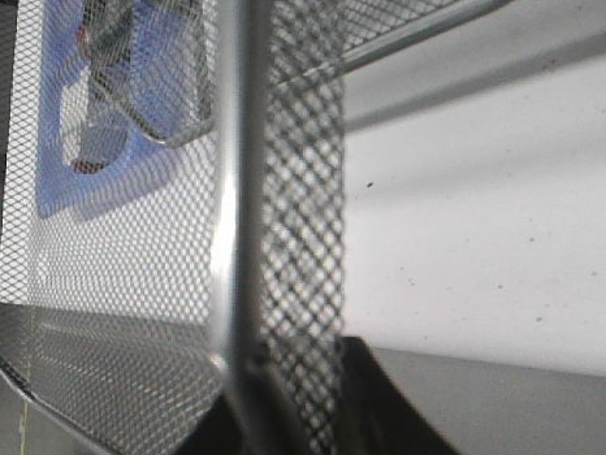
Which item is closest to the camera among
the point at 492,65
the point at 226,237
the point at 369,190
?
the point at 226,237

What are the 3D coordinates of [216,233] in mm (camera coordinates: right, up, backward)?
(-10, -1, -71)

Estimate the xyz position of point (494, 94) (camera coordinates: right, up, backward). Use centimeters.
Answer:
(6.0, 4.2, -20.1)

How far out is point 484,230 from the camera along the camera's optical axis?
7.95 inches

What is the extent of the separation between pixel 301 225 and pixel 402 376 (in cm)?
15.8

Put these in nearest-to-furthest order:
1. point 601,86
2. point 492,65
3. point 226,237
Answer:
point 226,237 < point 601,86 < point 492,65

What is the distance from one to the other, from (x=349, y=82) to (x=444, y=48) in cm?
4.9

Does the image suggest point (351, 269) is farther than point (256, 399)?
Yes

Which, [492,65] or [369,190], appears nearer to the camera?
[492,65]

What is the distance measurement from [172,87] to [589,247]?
0.461ft

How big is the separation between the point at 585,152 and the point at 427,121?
60mm

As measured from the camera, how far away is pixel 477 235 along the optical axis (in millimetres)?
204

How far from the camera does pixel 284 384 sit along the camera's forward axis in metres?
0.08

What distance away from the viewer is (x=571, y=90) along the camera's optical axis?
181 millimetres

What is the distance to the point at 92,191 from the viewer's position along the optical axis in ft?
0.84

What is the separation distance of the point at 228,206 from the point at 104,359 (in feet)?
0.58

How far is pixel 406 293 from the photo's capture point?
227 millimetres

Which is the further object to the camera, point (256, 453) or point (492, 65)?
point (492, 65)

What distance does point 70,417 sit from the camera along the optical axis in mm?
231

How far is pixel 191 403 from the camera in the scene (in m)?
0.19

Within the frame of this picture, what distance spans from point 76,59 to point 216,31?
0.729 ft

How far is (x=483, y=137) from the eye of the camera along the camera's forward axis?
20.4cm

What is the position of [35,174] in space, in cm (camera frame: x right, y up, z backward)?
(-12.3, 2.4, -29.5)
